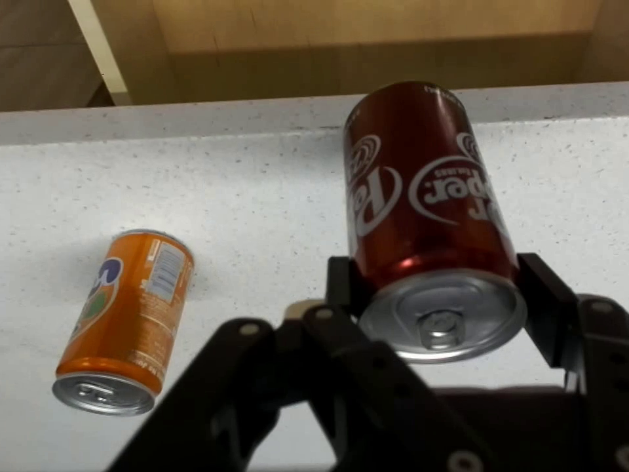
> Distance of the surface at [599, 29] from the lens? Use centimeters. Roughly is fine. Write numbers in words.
thirty-five centimetres
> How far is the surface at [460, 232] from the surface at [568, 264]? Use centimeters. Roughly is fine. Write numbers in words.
twenty-four centimetres
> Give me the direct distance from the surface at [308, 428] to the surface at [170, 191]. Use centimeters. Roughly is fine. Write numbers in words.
thirty-eight centimetres
